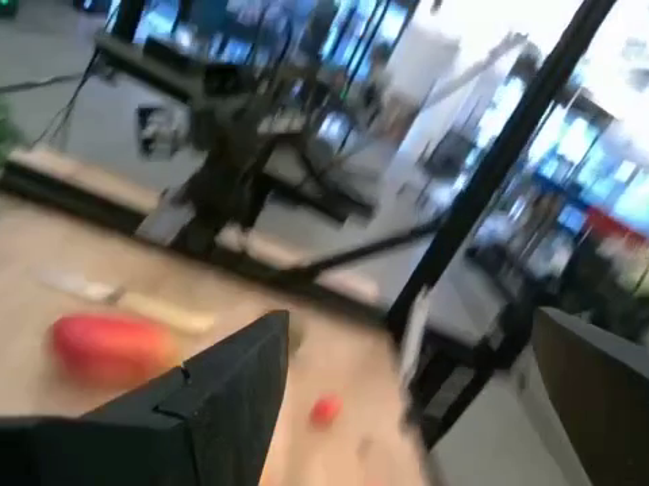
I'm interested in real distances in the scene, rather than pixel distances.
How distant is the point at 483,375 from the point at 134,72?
3.397 feet

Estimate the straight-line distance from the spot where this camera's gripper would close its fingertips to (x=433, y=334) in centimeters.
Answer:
76.0

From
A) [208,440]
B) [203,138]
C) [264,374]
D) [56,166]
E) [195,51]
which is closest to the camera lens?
[208,440]

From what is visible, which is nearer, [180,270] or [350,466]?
[350,466]

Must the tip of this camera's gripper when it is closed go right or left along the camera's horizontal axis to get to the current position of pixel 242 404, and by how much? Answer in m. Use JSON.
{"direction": "left", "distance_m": 0.035}

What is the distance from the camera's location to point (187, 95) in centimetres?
107.1

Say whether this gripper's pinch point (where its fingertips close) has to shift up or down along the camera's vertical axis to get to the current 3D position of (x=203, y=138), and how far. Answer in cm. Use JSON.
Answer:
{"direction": "up", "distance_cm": 12.9}

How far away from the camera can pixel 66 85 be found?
351.7 cm

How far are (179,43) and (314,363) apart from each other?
34.07 inches

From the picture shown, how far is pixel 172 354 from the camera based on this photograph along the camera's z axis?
0.463m

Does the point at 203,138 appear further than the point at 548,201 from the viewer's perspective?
No

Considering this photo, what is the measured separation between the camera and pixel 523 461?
7.118ft

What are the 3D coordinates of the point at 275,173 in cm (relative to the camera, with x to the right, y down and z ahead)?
(-11.5, -16.6, 106.3)

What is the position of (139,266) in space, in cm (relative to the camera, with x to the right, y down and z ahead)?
(-25.3, 3.3, 63.1)

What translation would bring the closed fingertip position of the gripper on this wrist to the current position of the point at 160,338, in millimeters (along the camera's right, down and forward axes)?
(-186, 76, 350)

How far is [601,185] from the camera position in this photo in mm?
3827

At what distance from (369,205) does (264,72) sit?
626mm

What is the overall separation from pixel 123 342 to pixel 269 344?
1.288 feet

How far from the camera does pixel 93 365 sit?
421 millimetres

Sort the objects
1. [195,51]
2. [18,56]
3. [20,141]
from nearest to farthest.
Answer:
[20,141]
[195,51]
[18,56]

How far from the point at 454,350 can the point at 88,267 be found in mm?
624

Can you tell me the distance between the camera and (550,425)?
2603 mm

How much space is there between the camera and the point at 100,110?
3237mm

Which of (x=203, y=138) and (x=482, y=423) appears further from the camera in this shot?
(x=482, y=423)

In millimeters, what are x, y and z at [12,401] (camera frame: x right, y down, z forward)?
(-263, 135, 394)

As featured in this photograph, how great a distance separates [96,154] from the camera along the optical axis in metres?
2.671

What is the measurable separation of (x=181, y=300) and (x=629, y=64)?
436.5 centimetres
